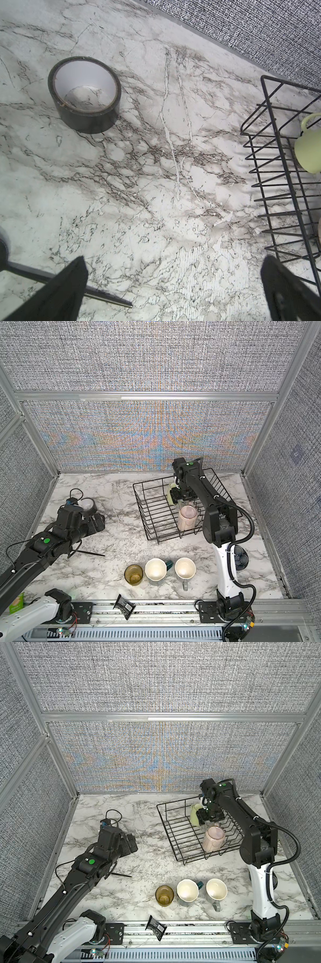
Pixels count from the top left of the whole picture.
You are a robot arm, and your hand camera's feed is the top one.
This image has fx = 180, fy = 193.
The distance between the camera and the black tape roll at (85, 94) comes out to thirty-one centimetres.
As for the point at (268, 260) and the point at (35, 179), the farther away is the point at (35, 179).
The point at (295, 20) is at a depth of forty-two centimetres.
Along the camera's viewing axis, the point at (156, 27) is forty-one centimetres out.
A string stretched from the point at (59, 230) to the black tape roll at (85, 94) would measure twenty centimetres.
The 3D distance between the point at (295, 20) and the point at (268, 260) comes to fifty-six centimetres.
